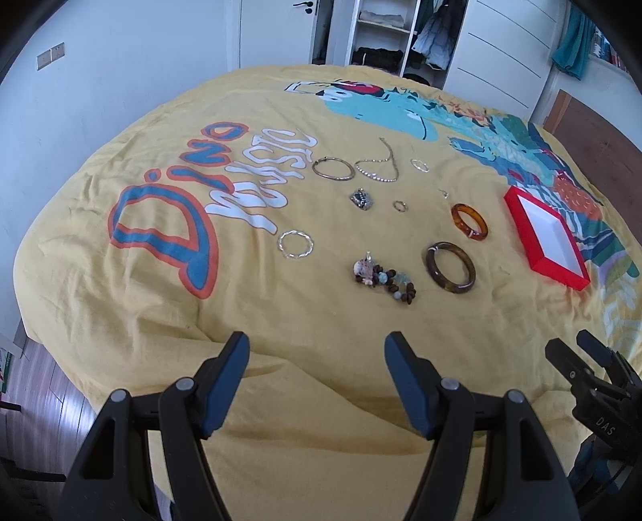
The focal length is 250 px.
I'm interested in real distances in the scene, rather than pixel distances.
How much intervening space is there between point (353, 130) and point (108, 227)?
1.637 ft

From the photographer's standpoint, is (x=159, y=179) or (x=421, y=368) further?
(x=159, y=179)

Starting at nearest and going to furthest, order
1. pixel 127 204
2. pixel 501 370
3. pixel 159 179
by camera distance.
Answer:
pixel 501 370 < pixel 127 204 < pixel 159 179

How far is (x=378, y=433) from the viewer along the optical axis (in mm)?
167

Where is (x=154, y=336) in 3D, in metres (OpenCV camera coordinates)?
(-0.141, 0.057, 0.174)

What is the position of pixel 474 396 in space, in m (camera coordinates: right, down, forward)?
(0.056, 0.045, 0.067)

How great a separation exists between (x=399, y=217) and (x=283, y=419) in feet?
0.94

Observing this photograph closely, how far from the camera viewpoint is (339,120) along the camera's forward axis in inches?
19.40

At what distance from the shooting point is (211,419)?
63 millimetres

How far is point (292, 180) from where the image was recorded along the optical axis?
338mm

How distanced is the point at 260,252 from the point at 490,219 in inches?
15.59

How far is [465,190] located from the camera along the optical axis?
1.310 feet

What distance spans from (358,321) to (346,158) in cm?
30.4

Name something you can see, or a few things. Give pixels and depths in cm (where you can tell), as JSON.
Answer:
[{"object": "twisted silver ring-shaped bracelet", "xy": [296, 243]}, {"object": "dark brown marbled bangle", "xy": [450, 267]}, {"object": "amber translucent bangle", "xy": [468, 221]}, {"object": "yellow printed bedspread", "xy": [133, 317], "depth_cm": 19.5}]

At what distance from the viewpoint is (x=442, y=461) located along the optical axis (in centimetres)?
4.1

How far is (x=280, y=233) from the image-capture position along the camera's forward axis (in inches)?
10.89

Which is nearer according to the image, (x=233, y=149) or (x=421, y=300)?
(x=421, y=300)

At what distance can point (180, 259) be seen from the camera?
23.9 cm
